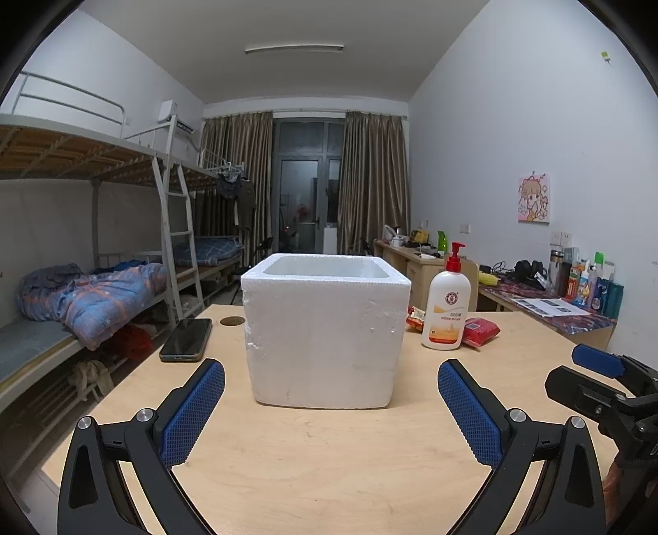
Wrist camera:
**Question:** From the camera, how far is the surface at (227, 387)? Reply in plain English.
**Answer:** 0.31 m.

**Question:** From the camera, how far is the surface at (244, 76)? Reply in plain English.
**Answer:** 2.50 m.

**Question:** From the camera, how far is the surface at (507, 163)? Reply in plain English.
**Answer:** 1.31 m.

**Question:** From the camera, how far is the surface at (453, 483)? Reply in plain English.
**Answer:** 0.16 m.

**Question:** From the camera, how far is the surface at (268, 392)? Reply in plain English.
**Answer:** 0.27 m.

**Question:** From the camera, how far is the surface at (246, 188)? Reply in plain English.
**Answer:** 3.19 m.

